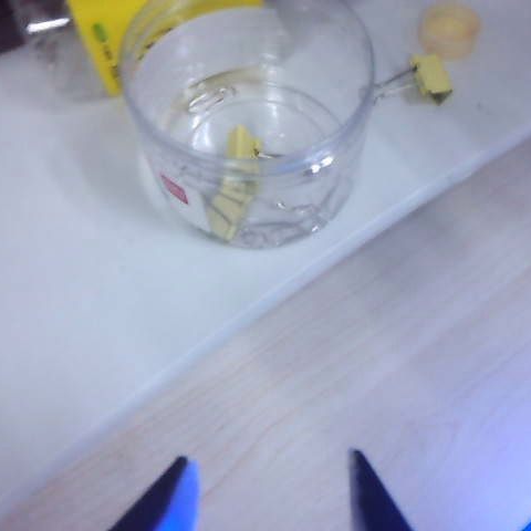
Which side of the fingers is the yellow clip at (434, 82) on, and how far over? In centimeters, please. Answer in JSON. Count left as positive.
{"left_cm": -6.6}
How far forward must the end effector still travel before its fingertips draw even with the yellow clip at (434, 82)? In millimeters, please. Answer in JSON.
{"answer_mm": 214}
